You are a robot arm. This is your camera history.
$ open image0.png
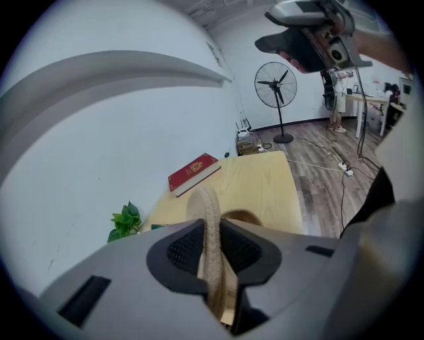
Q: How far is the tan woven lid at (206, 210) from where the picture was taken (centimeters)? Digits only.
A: 11.0
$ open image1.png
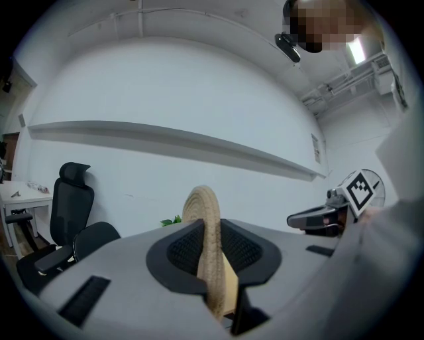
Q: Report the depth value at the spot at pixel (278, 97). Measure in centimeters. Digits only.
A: 116.3
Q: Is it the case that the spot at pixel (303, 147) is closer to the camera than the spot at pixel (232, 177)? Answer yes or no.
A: No
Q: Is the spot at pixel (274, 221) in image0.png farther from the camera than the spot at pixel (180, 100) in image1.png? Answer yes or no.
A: No
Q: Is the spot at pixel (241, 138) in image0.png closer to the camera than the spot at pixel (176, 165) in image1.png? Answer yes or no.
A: No
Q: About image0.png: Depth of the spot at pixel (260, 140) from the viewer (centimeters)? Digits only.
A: 206.8
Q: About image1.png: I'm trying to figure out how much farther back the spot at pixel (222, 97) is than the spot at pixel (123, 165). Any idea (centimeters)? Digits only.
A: 17.0
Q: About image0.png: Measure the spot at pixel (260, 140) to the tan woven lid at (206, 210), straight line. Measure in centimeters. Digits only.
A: 236.1
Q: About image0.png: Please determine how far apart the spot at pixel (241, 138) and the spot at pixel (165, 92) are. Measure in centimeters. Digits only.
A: 153.8
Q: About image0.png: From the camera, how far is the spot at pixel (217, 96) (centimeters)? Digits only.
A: 143.2
